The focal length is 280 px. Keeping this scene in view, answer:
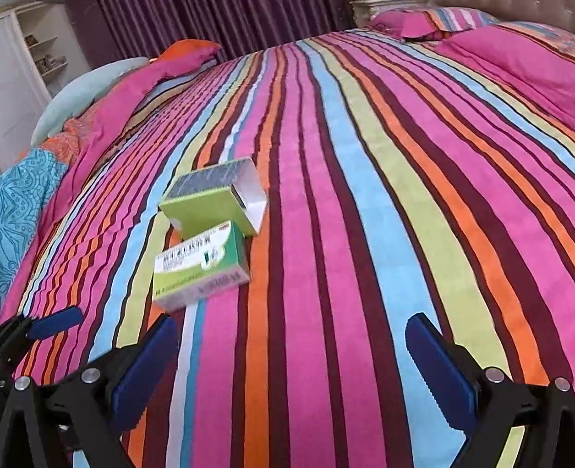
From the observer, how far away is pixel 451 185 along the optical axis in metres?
0.23

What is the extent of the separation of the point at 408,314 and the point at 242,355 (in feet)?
0.38

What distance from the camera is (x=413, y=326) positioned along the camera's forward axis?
0.10 meters

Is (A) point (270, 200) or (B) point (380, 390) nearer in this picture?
(B) point (380, 390)

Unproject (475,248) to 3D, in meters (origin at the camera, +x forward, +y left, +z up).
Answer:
(0.179, -0.142, -0.011)

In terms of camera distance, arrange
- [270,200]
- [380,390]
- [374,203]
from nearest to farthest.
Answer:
[380,390] → [374,203] → [270,200]

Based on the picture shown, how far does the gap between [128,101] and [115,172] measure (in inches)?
12.51

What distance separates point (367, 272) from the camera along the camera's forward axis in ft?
0.64

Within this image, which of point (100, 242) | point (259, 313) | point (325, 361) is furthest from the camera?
point (100, 242)

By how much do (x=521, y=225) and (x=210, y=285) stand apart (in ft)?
0.87

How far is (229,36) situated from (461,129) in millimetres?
2590

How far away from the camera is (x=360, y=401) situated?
0.14 meters

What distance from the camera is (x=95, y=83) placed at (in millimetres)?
652

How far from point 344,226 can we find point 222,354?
0.463 feet

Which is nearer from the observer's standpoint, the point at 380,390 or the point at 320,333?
the point at 380,390

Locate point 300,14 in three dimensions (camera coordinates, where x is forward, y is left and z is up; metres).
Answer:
(1.968, -0.102, 1.979)

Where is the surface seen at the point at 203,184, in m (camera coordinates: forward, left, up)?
(0.241, 0.075, 0.044)

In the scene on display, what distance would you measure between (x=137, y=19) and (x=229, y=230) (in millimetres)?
2933

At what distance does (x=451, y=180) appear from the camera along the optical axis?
0.23 metres

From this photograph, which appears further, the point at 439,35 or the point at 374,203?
the point at 439,35

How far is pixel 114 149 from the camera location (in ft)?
2.07

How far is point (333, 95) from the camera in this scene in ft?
1.45

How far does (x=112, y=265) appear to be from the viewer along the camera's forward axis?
0.30 meters
